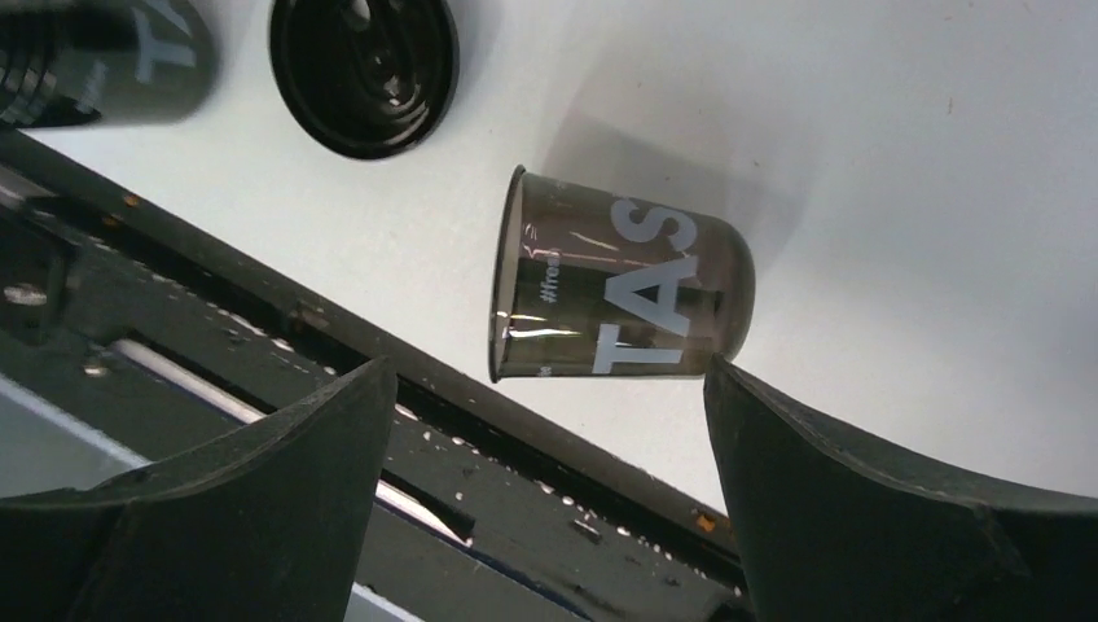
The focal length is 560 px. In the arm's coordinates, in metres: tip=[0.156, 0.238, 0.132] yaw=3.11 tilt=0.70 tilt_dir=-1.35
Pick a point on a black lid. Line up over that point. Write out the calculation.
Black lid: at (365, 68)
Spot straight below the gripper: (571, 337)
Offset right in the picture ≈ -0.110 m
Offset up in the picture ≈ 0.103 m
Picture right, in the arm's axes = (cos(yaw), sin(yaw)) = (cos(3.11), sin(3.11)) = (-1.000, 0.032)
Picture up, in the arm's axes = (-sin(yaw), cos(yaw)) = (-0.032, -1.000)
Move = offset right * picture right + offset up * picture up = -0.110 * (-1.000, 0.032) + 0.103 * (-0.032, -1.000) = (0.107, -0.107) m
New position = tip + move = (0.156, 0.238) + (0.107, -0.107) = (0.263, 0.131) m
Length of the move = sqrt(0.107^2 + (-0.107)^2) = 0.151 m
Lined up already (within 0.02 m)? 0.151 >= 0.02, so no
